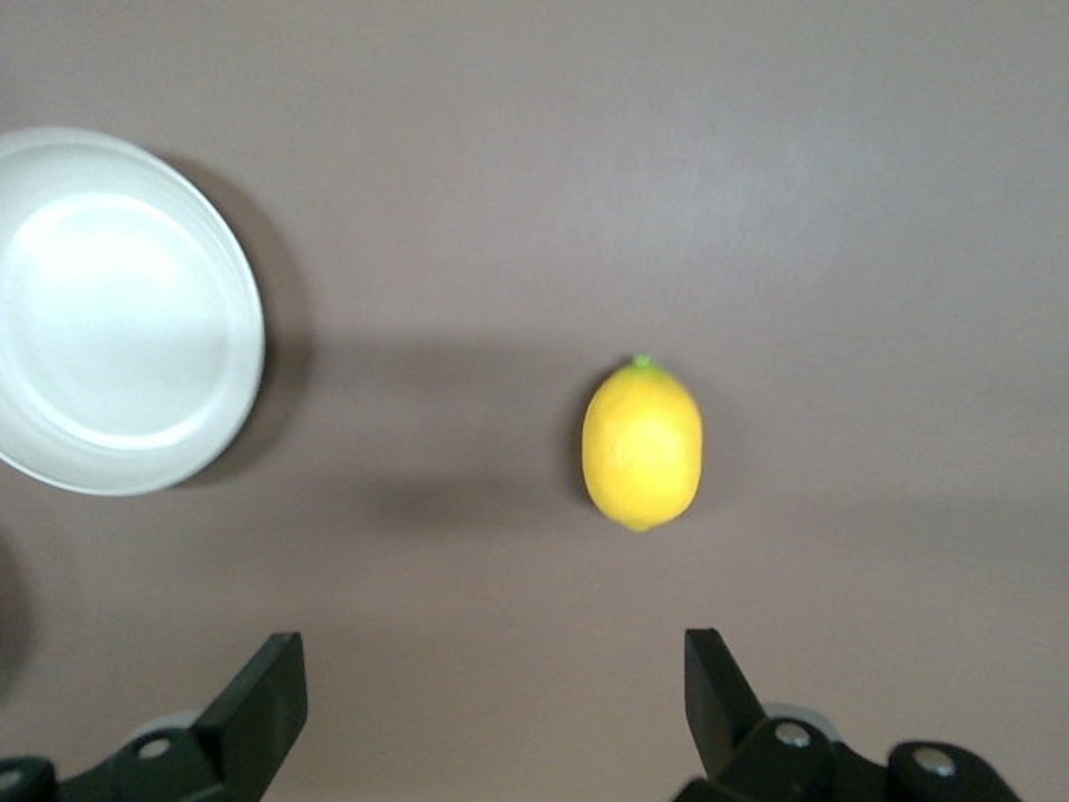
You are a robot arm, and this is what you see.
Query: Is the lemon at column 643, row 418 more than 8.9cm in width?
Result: No
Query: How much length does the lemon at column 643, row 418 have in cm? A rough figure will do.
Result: Roughly 9cm at its longest.
